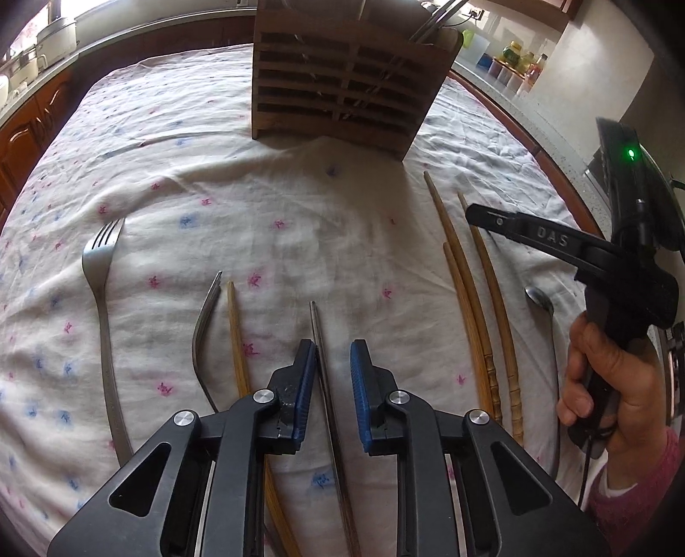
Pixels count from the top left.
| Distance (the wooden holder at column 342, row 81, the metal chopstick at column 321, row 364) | 19.3 cm |
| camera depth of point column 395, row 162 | 21.7 cm |
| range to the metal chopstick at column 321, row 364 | 12.5 cm |
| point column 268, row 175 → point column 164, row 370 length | 14.2 cm |
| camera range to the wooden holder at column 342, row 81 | 15.6 cm |
